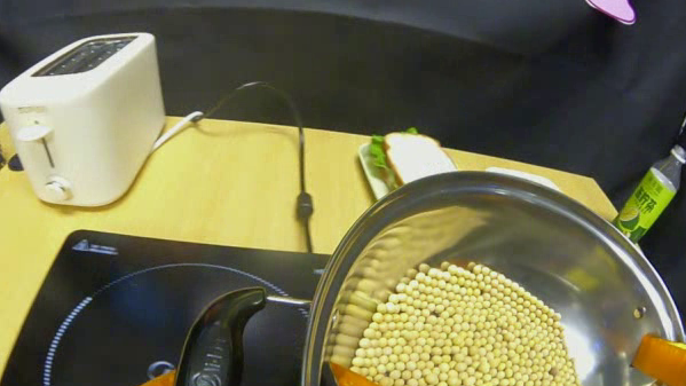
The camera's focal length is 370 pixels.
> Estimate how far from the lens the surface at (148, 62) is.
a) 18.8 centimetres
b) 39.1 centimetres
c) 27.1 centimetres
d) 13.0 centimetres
b
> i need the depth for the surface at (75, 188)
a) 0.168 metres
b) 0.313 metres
b
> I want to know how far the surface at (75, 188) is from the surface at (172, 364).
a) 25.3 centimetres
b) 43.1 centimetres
a
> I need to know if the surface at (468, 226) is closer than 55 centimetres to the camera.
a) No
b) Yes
b
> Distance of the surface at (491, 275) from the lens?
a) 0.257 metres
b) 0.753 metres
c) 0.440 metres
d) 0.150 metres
a
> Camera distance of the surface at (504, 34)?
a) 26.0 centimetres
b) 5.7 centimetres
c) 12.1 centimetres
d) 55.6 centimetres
d
